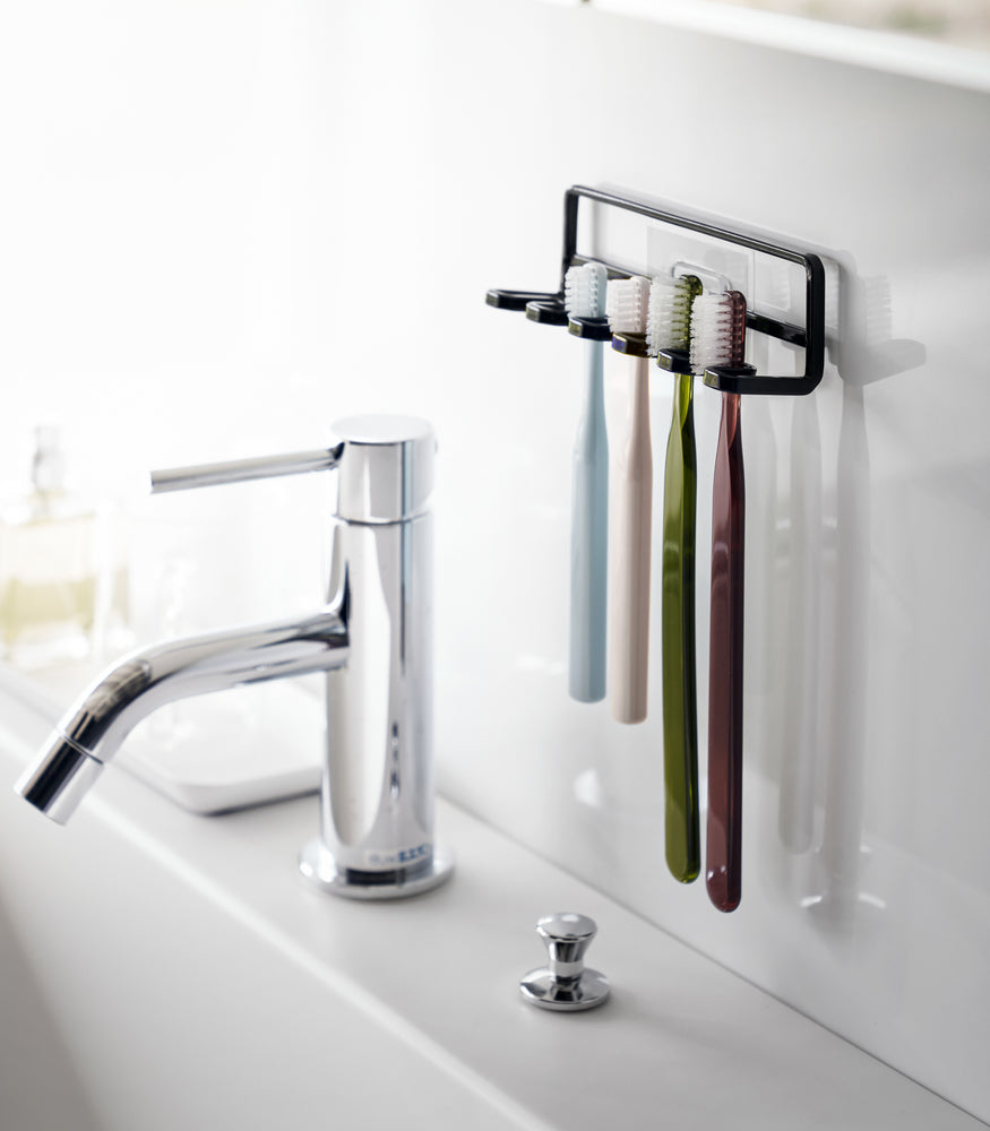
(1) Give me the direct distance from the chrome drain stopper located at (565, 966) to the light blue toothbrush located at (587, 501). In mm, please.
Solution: about 151 mm
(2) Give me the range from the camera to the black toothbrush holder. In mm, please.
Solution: about 669 mm
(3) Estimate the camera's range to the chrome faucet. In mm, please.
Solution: about 801 mm
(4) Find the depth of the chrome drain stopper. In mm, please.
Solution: about 745 mm
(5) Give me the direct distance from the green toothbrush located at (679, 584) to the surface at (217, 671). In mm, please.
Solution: about 173 mm
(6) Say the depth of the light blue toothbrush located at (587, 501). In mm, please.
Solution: about 744 mm
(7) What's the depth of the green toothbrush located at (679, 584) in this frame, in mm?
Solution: about 699 mm
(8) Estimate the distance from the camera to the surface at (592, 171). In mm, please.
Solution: about 760 mm
